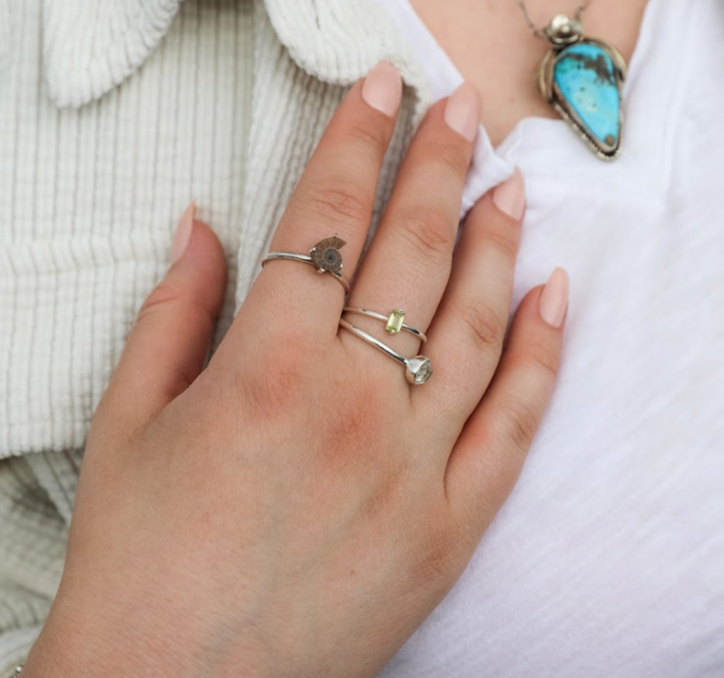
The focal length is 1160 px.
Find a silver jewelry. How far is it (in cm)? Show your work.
Location: (411, 365)
Endpoints: (340, 320), (429, 377)
Apparent size = √((429 - 340)² + (377 - 320)²) = 106 px
Physical size ≈ 2.5 cm
Distance = focal length × physical size / apparent size = 1160 × 2.5 / 106 = 27.4 cm
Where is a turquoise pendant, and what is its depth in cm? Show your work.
Location: (585, 84)
Endpoints: (559, 15), (612, 159)
Apparent size = √((612 - 559)² + (159 - 15)²) = 153 px
Physical size ≈ 3.9 cm
Distance = focal length × physical size / apparent size = 1160 × 3.9 / 153 = 29.6 cm
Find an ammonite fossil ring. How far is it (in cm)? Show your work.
Location: (318, 258)
Endpoints: (267, 254), (341, 262)
Apparent size = √((341 - 267)² + (262 - 254)²) = 74 px
Physical size ≈ 1.7 cm
Distance = focal length × physical size / apparent size = 1160 × 1.7 / 74 = 26.6 cm
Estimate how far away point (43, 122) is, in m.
0.303
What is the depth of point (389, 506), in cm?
27.1
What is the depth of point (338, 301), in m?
0.275
